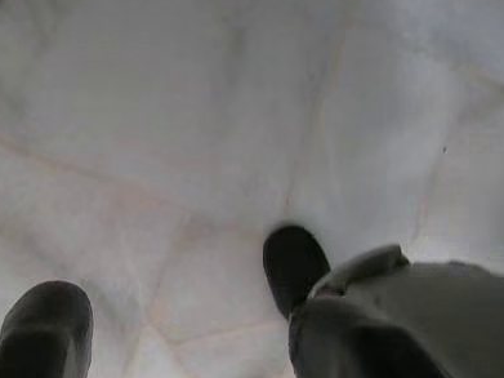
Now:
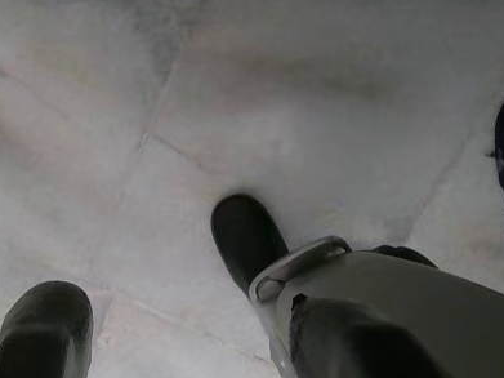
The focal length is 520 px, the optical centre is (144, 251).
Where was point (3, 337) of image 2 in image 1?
on the gripper
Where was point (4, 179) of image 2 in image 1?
[173, 180]
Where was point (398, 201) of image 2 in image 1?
out of view
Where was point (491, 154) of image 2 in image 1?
out of view
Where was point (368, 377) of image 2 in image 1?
on the gripper
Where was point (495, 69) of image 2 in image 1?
out of view
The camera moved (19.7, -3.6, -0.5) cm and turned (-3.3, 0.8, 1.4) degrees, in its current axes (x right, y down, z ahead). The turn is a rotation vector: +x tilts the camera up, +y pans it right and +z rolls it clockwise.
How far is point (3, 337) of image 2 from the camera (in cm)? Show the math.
Match in image 1: it moves with the camera, so can't triangulate
Estimated depth ≈ 7.9 cm
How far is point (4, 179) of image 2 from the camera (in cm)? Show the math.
Match in image 1: (173, 180)
Lens distortion: small
With the camera's turn undone = (173, 180) rotated by (3.3, -0.8, -1.4) degrees = (164, 149)
Shift in x = 164 - 4 = 160 px
Pixels from centre = 164 - 144 = 20 px
Depth = (focal length × move right - pixels from centre × move ahead) / shift = (520 × 19.7 - 20 × (-0.5)) / 160 = (10244 - (-10)) / 160 = 10254 / 160 = 64.1 cm
